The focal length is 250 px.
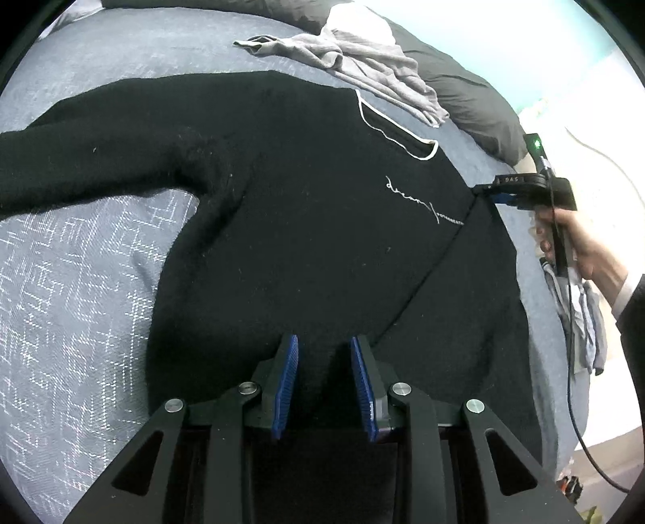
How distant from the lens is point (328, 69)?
32.2cm

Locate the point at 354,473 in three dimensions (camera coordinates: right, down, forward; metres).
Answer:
(0.015, 0.095, 0.091)

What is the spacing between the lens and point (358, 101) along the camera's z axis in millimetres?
267

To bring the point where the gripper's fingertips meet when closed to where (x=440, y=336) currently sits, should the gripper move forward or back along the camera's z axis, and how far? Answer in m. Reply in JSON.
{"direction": "forward", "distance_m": 0.029}

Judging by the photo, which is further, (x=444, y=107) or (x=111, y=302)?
(x=444, y=107)

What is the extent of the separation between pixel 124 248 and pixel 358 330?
13.3cm

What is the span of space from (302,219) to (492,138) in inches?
40.83

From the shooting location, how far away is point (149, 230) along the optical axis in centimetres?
10.3

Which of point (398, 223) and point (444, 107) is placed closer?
point (398, 223)

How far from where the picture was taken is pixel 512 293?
0.253 metres

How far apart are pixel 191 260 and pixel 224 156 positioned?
0.065 m

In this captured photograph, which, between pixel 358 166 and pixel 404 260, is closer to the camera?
pixel 404 260

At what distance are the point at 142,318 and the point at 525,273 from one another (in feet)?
2.030

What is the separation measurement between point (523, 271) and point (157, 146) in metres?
0.609

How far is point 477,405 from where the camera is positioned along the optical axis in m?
0.063

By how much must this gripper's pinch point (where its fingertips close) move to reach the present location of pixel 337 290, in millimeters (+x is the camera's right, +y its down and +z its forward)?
(8, -26, 12)

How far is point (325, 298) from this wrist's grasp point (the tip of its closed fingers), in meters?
0.023

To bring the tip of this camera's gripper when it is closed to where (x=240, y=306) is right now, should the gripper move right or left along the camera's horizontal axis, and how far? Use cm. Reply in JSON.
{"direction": "left", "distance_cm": 3.8}

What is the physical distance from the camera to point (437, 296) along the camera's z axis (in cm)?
17.7

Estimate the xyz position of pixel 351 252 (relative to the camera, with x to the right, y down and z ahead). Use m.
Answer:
(0.018, -0.015, 0.159)

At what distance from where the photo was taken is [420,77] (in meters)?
0.568

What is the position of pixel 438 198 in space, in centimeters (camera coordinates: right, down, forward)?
(14.2, -9.5, 27.4)

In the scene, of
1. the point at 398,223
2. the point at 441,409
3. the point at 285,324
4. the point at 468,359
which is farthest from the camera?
the point at 398,223

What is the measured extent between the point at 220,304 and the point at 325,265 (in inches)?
2.54

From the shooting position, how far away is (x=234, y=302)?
0.110 m

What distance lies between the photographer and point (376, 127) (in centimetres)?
28.4

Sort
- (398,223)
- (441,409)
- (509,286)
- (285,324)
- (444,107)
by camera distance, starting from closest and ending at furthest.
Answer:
(441,409) < (285,324) < (398,223) < (509,286) < (444,107)
